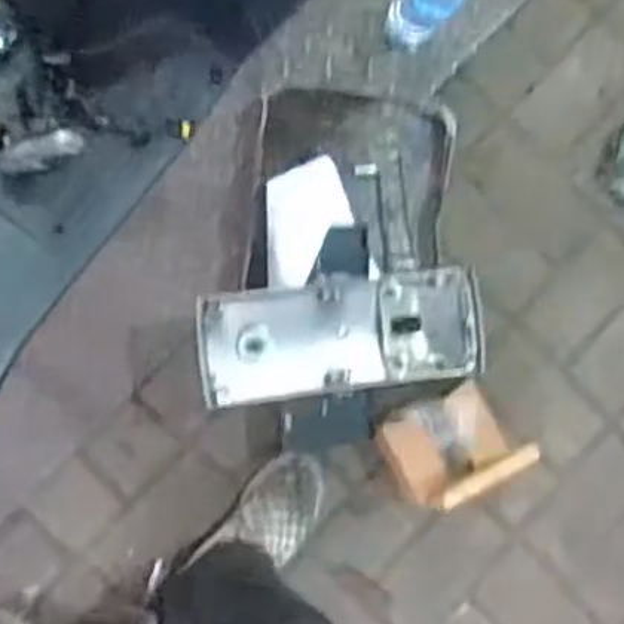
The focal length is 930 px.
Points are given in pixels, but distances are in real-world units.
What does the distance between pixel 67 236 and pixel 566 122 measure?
2.584 feet

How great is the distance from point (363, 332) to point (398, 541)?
310 mm

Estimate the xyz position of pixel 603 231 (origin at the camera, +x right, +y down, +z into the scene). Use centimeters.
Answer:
(42.0, -11.7, 136.5)

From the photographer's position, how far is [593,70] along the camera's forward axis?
138.4cm

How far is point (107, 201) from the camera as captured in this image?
3.163ft

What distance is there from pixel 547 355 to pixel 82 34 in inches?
31.48

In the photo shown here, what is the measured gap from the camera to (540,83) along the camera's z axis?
139.8 centimetres

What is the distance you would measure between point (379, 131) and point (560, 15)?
344mm

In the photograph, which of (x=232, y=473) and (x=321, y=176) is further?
(x=232, y=473)

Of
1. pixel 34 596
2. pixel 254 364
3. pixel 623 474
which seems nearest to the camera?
pixel 254 364

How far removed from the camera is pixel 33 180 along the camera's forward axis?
3.080ft

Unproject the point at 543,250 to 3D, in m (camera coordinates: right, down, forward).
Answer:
(0.332, -0.089, 1.359)

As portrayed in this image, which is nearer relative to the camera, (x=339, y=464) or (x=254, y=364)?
(x=254, y=364)

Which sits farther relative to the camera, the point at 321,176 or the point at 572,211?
the point at 572,211

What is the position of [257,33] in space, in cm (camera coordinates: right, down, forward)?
(-5.6, -28.8, 95.3)

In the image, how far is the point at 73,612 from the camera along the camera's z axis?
4.098 feet

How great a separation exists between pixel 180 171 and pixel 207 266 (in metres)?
0.135

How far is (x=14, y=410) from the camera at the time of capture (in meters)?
1.247

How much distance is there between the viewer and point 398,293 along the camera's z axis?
1231 mm

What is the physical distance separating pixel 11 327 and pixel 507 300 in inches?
29.04

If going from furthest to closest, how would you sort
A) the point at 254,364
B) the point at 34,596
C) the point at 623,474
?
the point at 623,474, the point at 34,596, the point at 254,364

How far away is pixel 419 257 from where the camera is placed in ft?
4.315

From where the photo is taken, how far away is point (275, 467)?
4.147 ft
